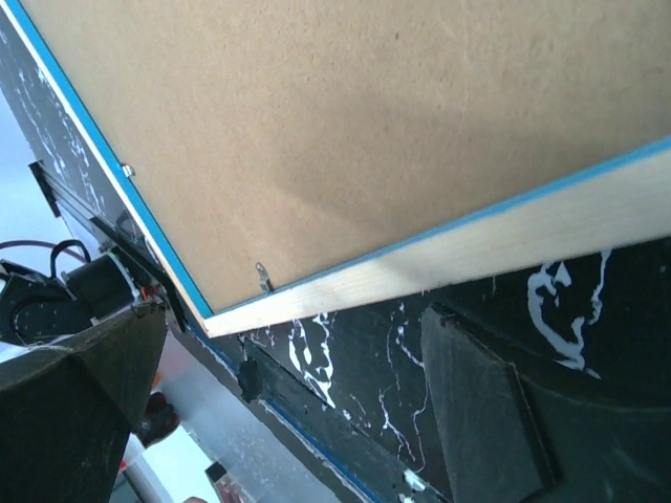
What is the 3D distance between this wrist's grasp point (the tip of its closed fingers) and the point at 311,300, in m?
0.06

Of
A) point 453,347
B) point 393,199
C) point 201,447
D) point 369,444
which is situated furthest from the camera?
point 201,447

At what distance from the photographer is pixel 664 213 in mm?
90

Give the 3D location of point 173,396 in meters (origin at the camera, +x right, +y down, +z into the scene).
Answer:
(-0.287, 0.257, 0.786)

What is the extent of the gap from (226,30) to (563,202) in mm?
130

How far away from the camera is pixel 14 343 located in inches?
16.05

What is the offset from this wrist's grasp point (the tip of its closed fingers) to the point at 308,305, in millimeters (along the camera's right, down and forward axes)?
(2, 7, 68)

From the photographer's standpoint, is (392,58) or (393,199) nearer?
(392,58)

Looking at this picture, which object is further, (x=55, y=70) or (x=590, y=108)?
(x=55, y=70)

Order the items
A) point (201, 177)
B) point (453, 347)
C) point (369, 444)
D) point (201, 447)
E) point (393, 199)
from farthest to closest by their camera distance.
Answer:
point (201, 447), point (369, 444), point (201, 177), point (393, 199), point (453, 347)

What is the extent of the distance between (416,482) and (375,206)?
171 mm

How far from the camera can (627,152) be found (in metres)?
0.09

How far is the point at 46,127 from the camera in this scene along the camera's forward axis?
0.48 meters

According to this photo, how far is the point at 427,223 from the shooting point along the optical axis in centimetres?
14.3

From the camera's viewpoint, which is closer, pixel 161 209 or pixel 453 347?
pixel 453 347

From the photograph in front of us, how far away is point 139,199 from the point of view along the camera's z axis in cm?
32.6

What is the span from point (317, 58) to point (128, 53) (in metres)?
0.14

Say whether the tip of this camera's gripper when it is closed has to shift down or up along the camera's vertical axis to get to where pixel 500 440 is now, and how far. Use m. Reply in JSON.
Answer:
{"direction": "down", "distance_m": 0.017}

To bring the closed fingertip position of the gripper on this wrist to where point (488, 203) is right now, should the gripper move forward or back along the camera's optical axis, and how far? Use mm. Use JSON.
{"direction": "back", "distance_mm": 25}

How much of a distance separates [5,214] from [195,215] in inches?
22.06

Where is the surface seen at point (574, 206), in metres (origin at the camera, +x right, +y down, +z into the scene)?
(0.053, -0.010, 0.103)

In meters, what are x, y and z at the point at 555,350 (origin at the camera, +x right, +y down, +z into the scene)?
(0.065, 0.029, 0.137)

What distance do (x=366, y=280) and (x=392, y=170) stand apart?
47 millimetres

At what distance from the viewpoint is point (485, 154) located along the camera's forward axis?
4.58 inches

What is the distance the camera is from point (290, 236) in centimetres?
20.5

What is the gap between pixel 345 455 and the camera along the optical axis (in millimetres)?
307

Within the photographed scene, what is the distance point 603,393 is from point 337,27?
11.1 cm
